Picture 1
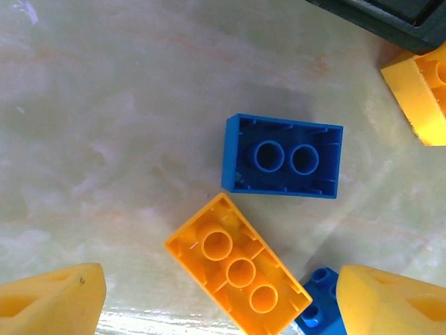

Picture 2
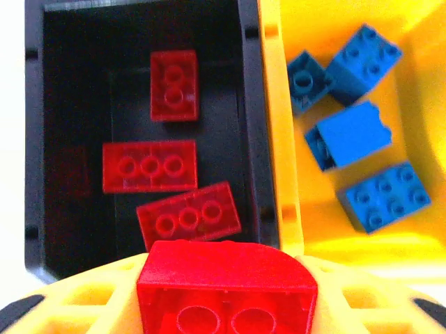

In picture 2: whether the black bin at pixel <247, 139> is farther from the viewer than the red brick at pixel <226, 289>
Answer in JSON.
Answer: {"value": true}
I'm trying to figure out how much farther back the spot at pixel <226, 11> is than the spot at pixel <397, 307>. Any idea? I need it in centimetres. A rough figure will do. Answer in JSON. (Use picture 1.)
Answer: {"value_cm": 7}
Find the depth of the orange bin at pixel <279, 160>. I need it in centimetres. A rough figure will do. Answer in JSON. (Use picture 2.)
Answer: {"value_cm": 13}
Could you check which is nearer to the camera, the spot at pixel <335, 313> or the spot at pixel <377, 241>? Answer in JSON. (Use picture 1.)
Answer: {"value": "spot at pixel <335, 313>"}
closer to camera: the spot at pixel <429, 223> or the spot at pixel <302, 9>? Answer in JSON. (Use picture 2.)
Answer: {"value": "spot at pixel <302, 9>"}
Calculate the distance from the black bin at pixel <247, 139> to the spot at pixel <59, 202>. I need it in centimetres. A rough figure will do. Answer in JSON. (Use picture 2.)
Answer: {"value_cm": 10}
